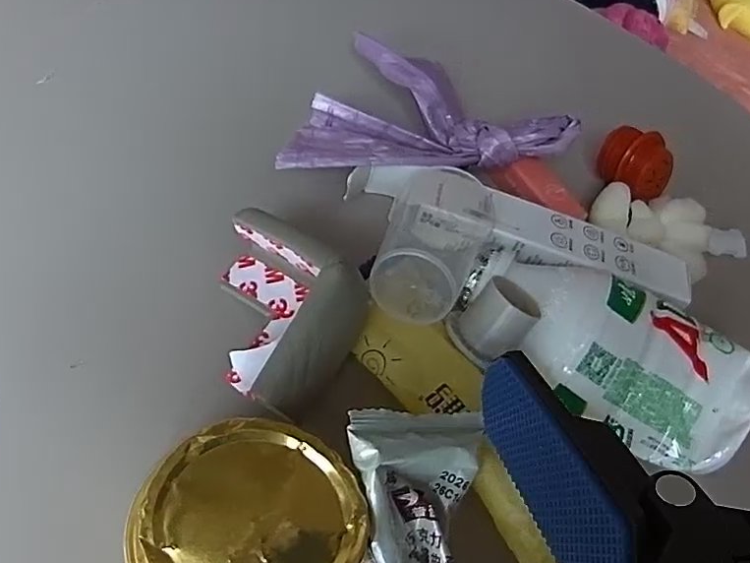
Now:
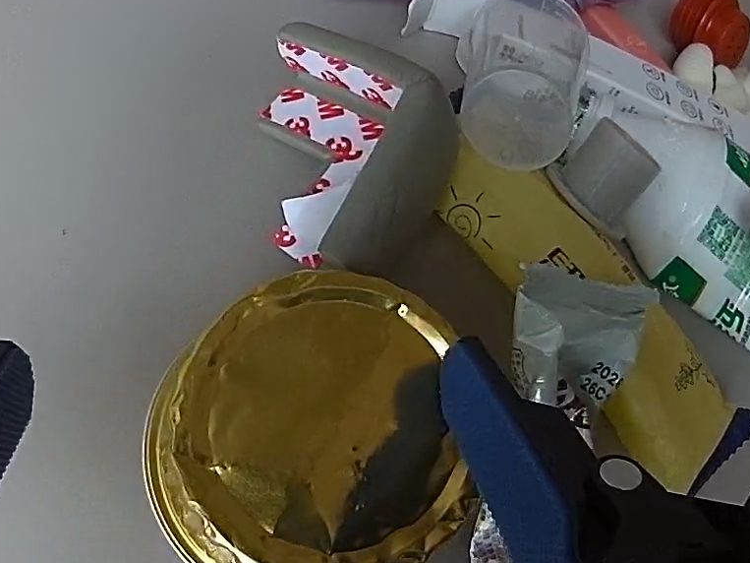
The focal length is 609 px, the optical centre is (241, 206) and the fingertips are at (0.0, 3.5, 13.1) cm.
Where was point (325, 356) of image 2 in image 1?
[246, 477]
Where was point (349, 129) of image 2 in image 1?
[286, 292]
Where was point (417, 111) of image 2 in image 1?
[329, 288]
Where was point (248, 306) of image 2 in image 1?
[194, 442]
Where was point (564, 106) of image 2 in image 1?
[451, 276]
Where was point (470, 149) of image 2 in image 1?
[378, 309]
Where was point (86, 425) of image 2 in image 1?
[77, 517]
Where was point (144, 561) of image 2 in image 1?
out of view
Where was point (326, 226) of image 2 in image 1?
[256, 376]
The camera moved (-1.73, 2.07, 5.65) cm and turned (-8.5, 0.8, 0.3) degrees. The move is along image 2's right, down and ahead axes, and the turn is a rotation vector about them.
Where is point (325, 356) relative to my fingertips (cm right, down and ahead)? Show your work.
In image 1: (246, 477)
Lens distortion: large, but it mostly cancels out here
With the camera's turn undone = (246, 477) rotated by (8.5, -0.8, -0.3) degrees = (239, 375)
Parallax in x = 239 - 325 = -86 px
Pixels from centre = 239 - 241 = -2 px
Depth = (focal length × move right - pixels from centre × move ahead) / parallax = (609 × (-1.73) - (-2) × 5.65) / (-86) = (-1053.57 - (-11.3)) / (-86) = -1042.27 / (-86) = 12.1 cm
Right of the camera = (x - centre x) × depth / focal length = (325 - 241) × 12.1 / 609 = 1.7 cm
Down from the camera = (y - centre y) × depth / focal length = (356 - 206) × 12.1 / 609 = 3.0 cm
Offset = (right, down, depth) - fingertips = (1.7, 3.0, 12.1) - (0.0, 3.5, 13.1) = (1.7, -0.5, -1.0) cm
Would closing now pinch that exact spot? yes
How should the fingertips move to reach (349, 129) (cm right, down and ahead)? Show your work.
In image 1: (286, 292)
Lens distortion: small
With the camera's turn undone = (286, 292) rotated by (8.5, -0.8, -0.3) degrees = (277, 201)
Parallax in x = 277 - 349 = -72 px
Pixels from centre = 277 - 241 = 36 px
Depth = (focal length × move right - pixels from centre × move ahead) / parallax = (609 × (-1.73) - 36 × 5.65) / (-72) = (-1053.57 - 203.4) / (-72) = -1256.97 / (-72) = 17.5 cm
Right of the camera = (x - centre x) × depth / focal length = (349 - 241) × 17.5 / 609 = 3.1 cm
Down from the camera = (y - centre y) × depth / focal length = (129 - 206) × 17.5 / 609 = -2.2 cm
Offset = (right, down, depth) - fingertips = (3.1, -2.2, 17.5) - (0.0, 3.5, 13.1) = (3.1, -5.7, 4.4) cm
Would closing now pinch that exact spot? no
